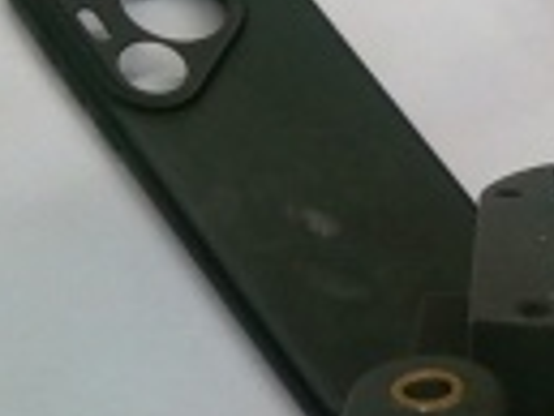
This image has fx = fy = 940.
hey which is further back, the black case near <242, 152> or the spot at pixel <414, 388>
black case near <242, 152>
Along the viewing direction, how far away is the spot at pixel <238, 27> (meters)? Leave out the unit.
0.280
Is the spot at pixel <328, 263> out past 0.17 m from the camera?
Yep.
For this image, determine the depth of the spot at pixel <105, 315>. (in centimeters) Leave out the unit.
24.0
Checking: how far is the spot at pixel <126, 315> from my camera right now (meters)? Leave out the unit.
0.241
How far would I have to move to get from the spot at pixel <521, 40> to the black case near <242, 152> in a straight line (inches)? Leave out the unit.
4.7
